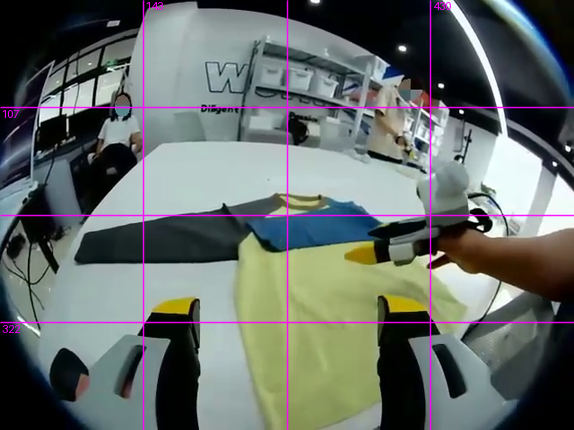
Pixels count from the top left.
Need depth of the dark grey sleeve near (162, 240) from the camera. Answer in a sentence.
The camera is separated from the dark grey sleeve near (162, 240) by 252 millimeters.

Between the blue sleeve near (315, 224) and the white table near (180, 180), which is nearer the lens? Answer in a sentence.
Between the white table near (180, 180) and the blue sleeve near (315, 224), the one closer to the camera is the blue sleeve.

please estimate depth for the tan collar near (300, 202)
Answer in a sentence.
The tan collar near (300, 202) has a depth from the camera of 445 millimeters.

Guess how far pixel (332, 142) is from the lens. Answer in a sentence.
The camera depth at pixel (332, 142) is 2291 millimeters.

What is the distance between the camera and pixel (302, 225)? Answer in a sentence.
From the look of it, pixel (302, 225) is 361 millimeters from the camera.

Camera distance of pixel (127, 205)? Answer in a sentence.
The photo places pixel (127, 205) at a depth of 306 millimeters.

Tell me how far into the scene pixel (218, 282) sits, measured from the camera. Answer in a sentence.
Relative to the camera, pixel (218, 282) sits at a depth of 220 millimeters.

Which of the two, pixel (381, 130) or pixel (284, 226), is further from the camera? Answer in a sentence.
Given pixel (381, 130) and pixel (284, 226), the farther one from the lens is pixel (381, 130).

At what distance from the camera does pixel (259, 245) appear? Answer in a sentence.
Along the camera's viewing axis, pixel (259, 245) is 294 millimeters out.

